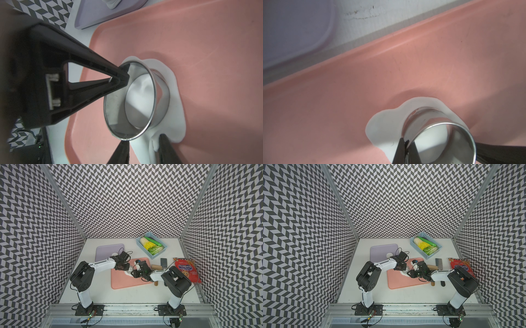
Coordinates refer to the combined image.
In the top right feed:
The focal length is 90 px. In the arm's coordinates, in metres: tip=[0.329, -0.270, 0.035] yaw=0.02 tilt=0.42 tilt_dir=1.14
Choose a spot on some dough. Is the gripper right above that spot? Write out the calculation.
Dough: at (385, 124)
Spot straight below the gripper: (397, 127)
Offset right in the picture ≈ -0.014 m
Offset up in the picture ≈ 0.005 m
Picture right, in the arm's axes = (cos(yaw), sin(yaw)) = (cos(0.02), sin(0.02)) = (1.000, 0.020)
Picture up, in the arm's axes = (-sin(yaw), cos(yaw)) = (-0.020, 1.000)
Move = offset right * picture right + offset up * picture up = -0.014 * (1.000, 0.020) + 0.005 * (-0.020, 1.000) = (-0.014, 0.005) m
Target = tip + move = (0.329, -0.270) + (-0.014, 0.005) = (0.315, -0.265) m
Length of the move = sqrt((-0.014)^2 + 0.005^2) = 0.015 m
Lined up (within 0.02 m)? 0.015 < 0.02, so yes
